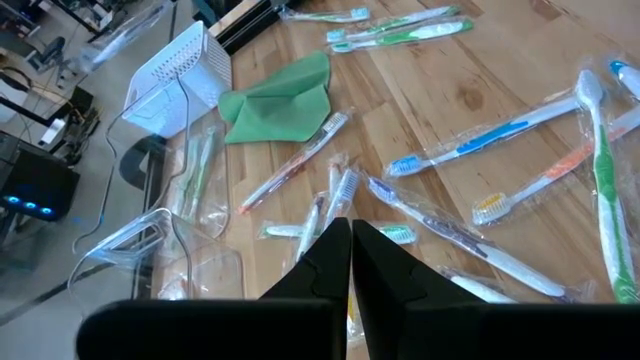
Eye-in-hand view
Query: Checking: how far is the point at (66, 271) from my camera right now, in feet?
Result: 8.0 feet.
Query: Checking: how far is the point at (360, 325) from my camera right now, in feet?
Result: 0.9 feet.
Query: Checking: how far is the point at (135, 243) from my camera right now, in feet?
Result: 1.2 feet.
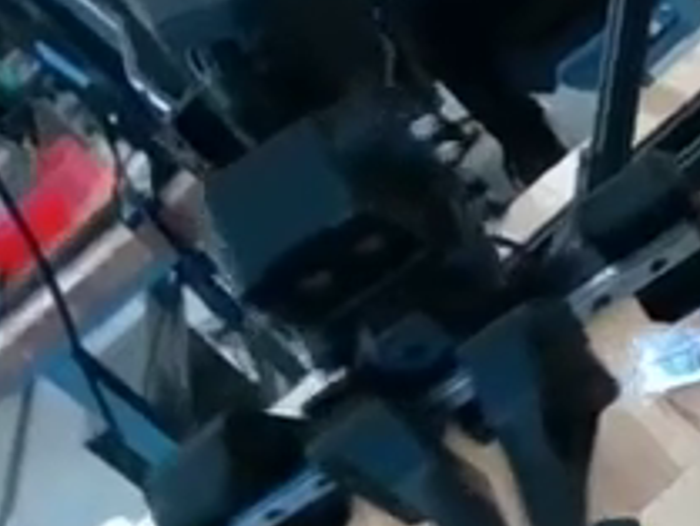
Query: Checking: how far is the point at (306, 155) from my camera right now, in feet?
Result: 1.0 feet.
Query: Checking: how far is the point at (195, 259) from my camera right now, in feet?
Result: 5.5 feet.
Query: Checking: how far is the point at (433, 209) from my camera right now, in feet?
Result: 1.0 feet.
